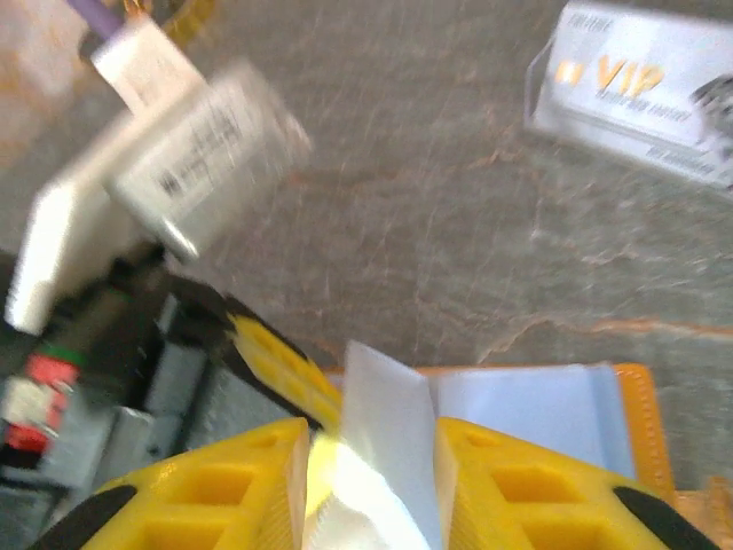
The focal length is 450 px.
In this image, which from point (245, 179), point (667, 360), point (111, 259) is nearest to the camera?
point (245, 179)

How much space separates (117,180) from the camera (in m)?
0.093

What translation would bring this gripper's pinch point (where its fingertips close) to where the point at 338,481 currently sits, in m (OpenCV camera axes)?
(-0.010, 0.028, 0.040)

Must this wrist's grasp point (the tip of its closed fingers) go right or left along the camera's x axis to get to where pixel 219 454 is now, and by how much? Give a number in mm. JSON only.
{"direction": "left", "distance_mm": 25}

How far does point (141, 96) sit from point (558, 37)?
18.3 centimetres

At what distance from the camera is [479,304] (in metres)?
0.196

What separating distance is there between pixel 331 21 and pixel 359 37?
0.042m

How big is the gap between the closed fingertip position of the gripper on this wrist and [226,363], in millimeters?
44

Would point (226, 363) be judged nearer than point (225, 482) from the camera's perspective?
No

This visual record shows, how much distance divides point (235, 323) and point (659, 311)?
6.09 inches

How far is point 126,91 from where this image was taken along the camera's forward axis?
0.359ft

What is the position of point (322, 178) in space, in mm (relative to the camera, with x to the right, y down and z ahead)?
(-29, -56, 268)

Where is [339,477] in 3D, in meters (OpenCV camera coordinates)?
(-0.009, 0.061, 0.132)

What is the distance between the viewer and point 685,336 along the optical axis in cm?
16.2

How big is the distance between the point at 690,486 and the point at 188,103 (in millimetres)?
180

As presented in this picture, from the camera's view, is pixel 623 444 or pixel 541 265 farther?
pixel 541 265

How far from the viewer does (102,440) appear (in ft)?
0.301

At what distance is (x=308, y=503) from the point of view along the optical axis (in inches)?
5.01

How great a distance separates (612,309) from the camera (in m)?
0.175

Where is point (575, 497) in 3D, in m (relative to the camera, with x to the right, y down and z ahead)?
(0.029, 0.032, 0.062)

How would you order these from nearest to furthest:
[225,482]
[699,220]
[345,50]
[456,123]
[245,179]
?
[225,482] → [245,179] → [699,220] → [456,123] → [345,50]

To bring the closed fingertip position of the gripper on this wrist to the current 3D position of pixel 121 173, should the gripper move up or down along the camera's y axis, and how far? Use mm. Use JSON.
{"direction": "up", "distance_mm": 56}

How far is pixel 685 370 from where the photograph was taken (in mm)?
157

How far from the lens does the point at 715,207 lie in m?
0.180

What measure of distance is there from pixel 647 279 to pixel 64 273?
0.638 feet

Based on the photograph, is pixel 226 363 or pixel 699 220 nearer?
pixel 226 363

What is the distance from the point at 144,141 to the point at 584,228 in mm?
175
